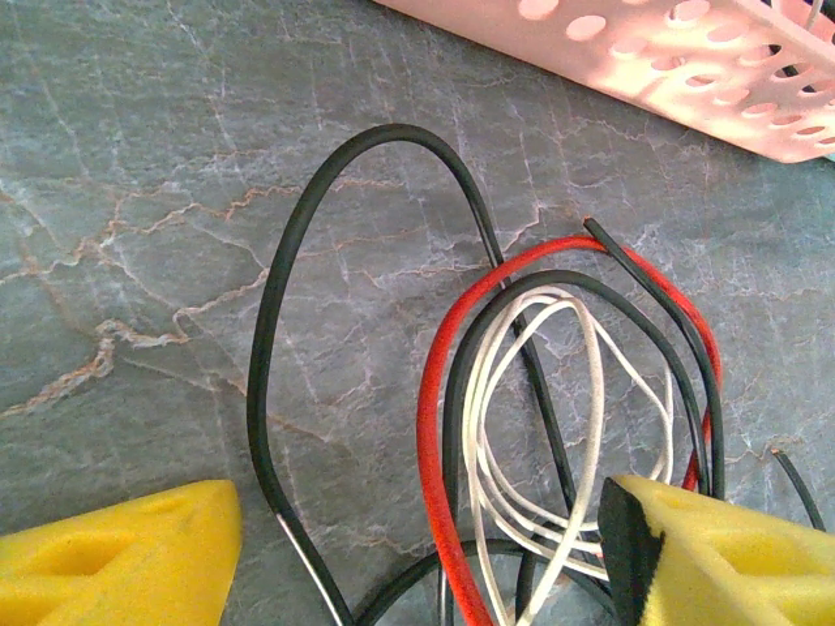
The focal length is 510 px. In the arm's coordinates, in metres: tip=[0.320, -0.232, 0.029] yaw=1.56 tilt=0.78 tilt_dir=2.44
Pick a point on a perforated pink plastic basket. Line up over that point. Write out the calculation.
Perforated pink plastic basket: pixel (735, 71)
Spot straight below the gripper: (373, 486)
Gap right in the image ≈ 0.087 m
Gap up in the image ≈ 0.102 m
Image right, in the arm's axes = (cos(yaw), sin(yaw)) = (cos(1.56), sin(1.56)) = (0.011, 1.000)
Image up, in the arm's axes = (-sin(yaw), cos(yaw)) = (-1.000, 0.011)
Move = gap right × image right + gap up × image up = 0.087 × (0.011, 1.000) + 0.102 × (-1.000, 0.011) = (-0.101, 0.088) m
Goal = tip + move = (0.320, -0.232) + (-0.101, 0.088) = (0.219, -0.144) m
Distance to move = √((-0.101)² + 0.088²) = 0.134 m
Lined up already (within 0.02 m)? 0.134 ≥ 0.02, so no
